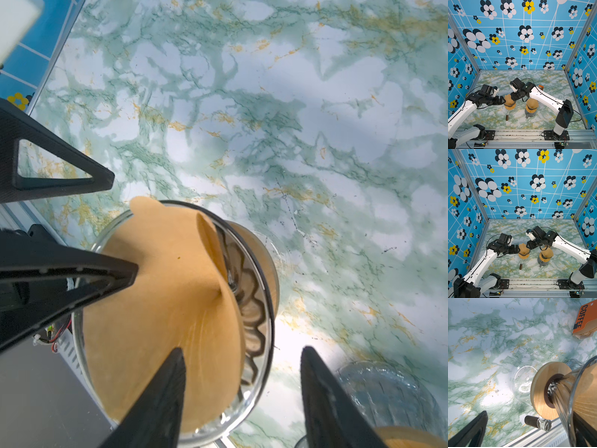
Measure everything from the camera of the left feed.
need distance the spot at pixel <98, 126> to the spot at pixel <156, 29>
Measure in inches. Digits only.
6.1
Please compare the spot at pixel <136, 290> and the spot at pixel <98, 126> and say which is nearer to the camera.
spot at pixel <136, 290>
How far off is the spot at pixel <264, 216> from whoever took this picture? Measure in inches. Digits only.
11.6
Which object lies further away from the lens, the spot at pixel <68, 205> or the spot at pixel <156, 29>?
spot at pixel <68, 205>
Quick check: how far is the spot at pixel <264, 216> from the spot at pixel <68, 205>? Measure in inches. Digits only.
12.6
Give me the depth of the spot at pixel <14, 266>. Measure in inches. Digits only.
3.9
